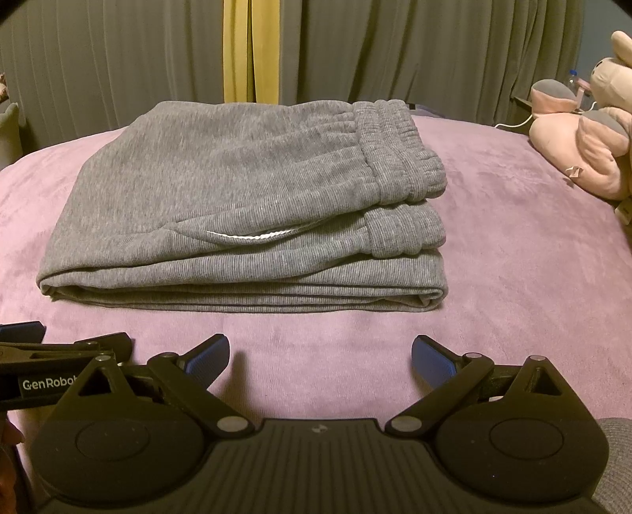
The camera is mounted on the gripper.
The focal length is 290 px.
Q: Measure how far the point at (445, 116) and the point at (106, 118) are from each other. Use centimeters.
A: The segment joining the point at (445, 116) and the point at (106, 118) has a length of 158.4 cm.
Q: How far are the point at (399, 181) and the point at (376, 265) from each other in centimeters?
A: The distance of the point at (399, 181) from the point at (376, 265) is about 5.6 cm.
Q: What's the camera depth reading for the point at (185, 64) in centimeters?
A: The point at (185, 64) has a depth from the camera of 87.2 cm.
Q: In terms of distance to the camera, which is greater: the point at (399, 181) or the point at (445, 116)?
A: Measured from the camera, the farther of the point at (399, 181) and the point at (445, 116) is the point at (445, 116).
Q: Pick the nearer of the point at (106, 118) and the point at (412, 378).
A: Comparing the point at (106, 118) and the point at (412, 378), the smaller distance from the camera belongs to the point at (412, 378).
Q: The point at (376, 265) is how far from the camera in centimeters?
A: In camera coordinates, the point at (376, 265) has a depth of 18.3 cm.
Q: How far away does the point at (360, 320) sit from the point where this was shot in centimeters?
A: The distance between the camera and the point at (360, 320) comes out to 19.8 cm.
